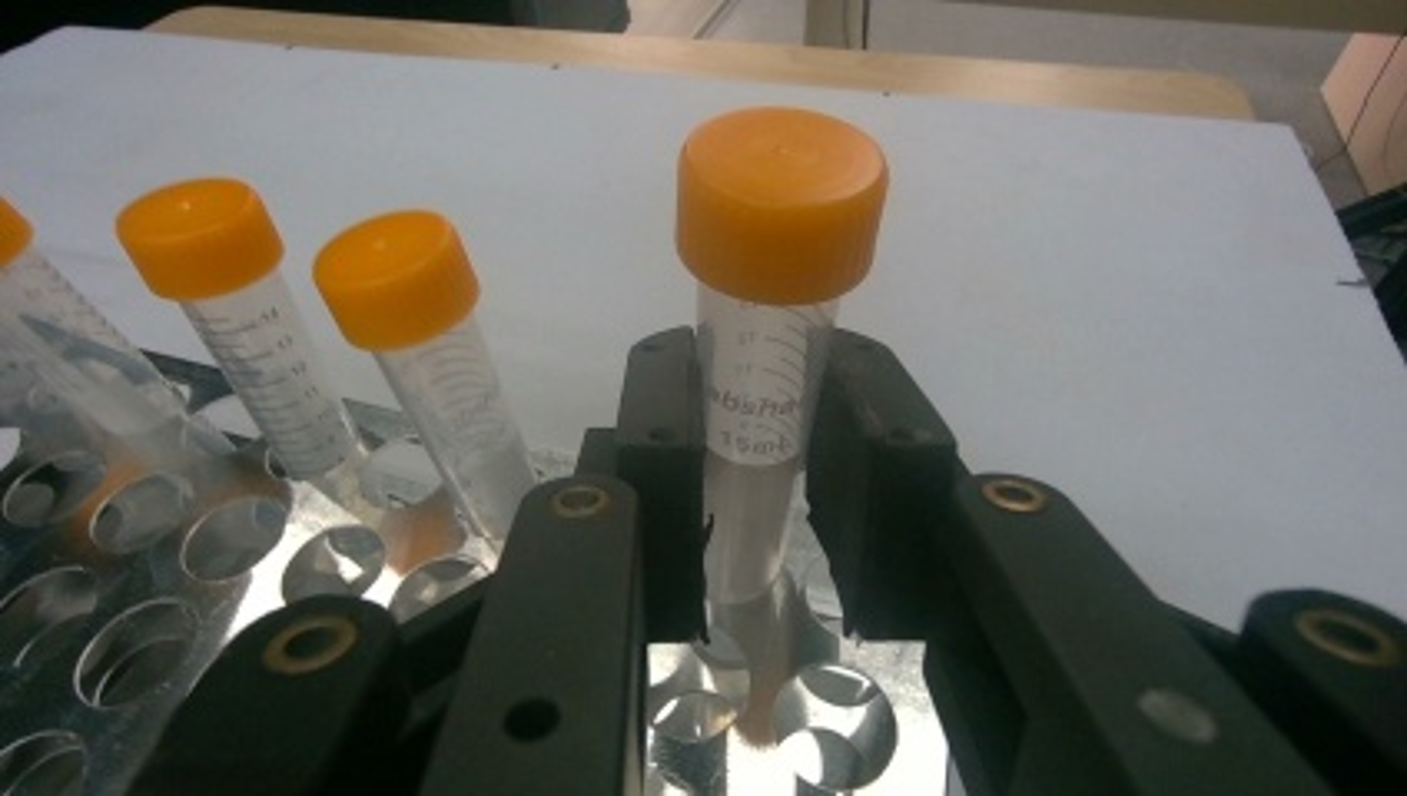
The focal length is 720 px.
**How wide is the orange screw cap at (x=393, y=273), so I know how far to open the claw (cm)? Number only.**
2.0

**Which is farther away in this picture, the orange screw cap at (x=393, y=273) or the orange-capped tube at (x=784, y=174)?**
orange screw cap

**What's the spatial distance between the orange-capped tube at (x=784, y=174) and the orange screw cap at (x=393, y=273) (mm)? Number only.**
60

